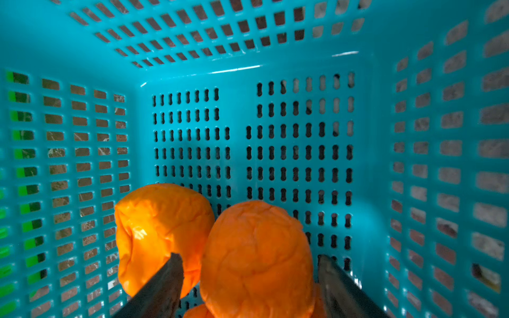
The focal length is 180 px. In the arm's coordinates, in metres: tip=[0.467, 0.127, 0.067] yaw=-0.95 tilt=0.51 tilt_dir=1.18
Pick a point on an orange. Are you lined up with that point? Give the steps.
Orange: pixel (257, 266)
Going straight down, the gripper lands at: (249, 262)
Offset right in the image ≈ 0.006 m
Offset up in the image ≈ 0.003 m
Image right, in the arm's axes = (cos(yaw), sin(yaw)) = (cos(-0.95), sin(-0.95)) = (0.582, -0.813)
Image up, in the arm's axes = (-sin(yaw), cos(yaw)) = (0.813, 0.582)
Move = offset right × image right + offset up × image up = 0.006 × (0.582, -0.813) + 0.003 × (0.813, 0.582) = (0.006, -0.003) m
Goal = tip + move = (0.467, 0.127) + (0.006, -0.003) = (0.473, 0.124) m
Length of the move = √(0.006² + (-0.003)²) = 0.007 m
Lined up (within 0.02 m)? 0.007 < 0.02, so yes
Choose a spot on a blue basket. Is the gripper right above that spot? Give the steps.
Blue basket: pixel (331, 108)
Going straight down, the gripper lands at: (249, 262)
Offset right in the image ≈ 0.045 m
Offset up in the image ≈ 0.082 m
Image right, in the arm's axes = (cos(yaw), sin(yaw)) = (cos(-0.95), sin(-0.95)) = (0.582, -0.813)
Image up, in the arm's axes = (-sin(yaw), cos(yaw)) = (0.813, 0.582)
Move = offset right × image right + offset up × image up = 0.045 × (0.582, -0.813) + 0.082 × (0.813, 0.582) = (0.093, 0.011) m
Goal = tip + move = (0.467, 0.127) + (0.093, 0.011) = (0.560, 0.138) m
Length of the move = √(0.093² + 0.011²) = 0.094 m
Lined up (within 0.02 m)? 0.094 ≥ 0.02, so no
